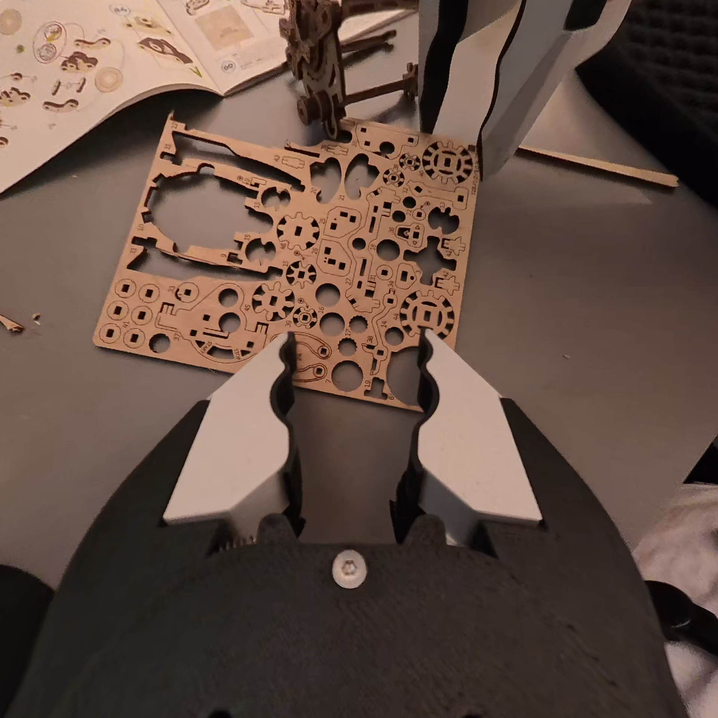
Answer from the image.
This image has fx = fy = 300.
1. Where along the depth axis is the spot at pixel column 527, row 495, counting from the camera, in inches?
2.6 inches.
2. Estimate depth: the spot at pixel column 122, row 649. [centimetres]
4.2 centimetres.
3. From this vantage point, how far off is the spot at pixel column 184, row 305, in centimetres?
15.7 centimetres.
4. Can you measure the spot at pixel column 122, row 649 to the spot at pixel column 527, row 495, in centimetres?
7.4 centimetres.
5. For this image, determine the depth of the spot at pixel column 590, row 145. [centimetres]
19.6 centimetres.
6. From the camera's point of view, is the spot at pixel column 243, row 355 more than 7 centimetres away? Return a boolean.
True
